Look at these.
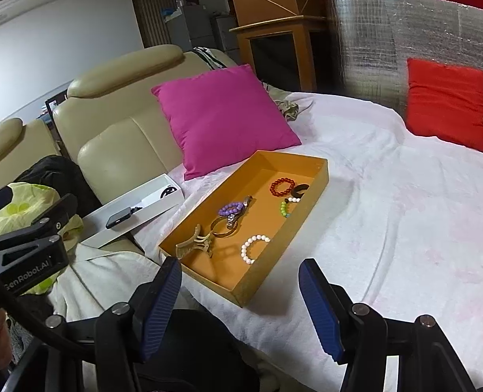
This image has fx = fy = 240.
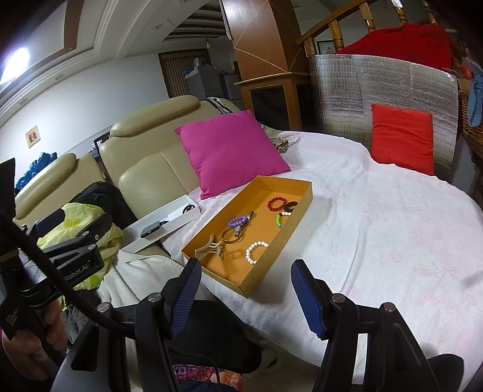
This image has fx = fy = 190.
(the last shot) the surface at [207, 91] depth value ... 3.709 meters
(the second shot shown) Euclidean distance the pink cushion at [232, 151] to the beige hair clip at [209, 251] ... 0.427 meters
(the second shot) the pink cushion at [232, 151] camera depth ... 0.703 meters
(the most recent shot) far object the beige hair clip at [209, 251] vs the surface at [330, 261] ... the beige hair clip at [209, 251]
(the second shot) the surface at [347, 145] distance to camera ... 0.741 meters
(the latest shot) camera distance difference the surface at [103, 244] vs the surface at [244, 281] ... 0.094 meters
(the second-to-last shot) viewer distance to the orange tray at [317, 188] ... 0.500 meters
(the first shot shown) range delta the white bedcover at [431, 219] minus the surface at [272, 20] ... -0.533 meters
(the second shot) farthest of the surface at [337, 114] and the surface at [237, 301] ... the surface at [337, 114]
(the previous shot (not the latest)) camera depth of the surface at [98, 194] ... 0.707 meters
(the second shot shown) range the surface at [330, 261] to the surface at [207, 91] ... 4.611 meters
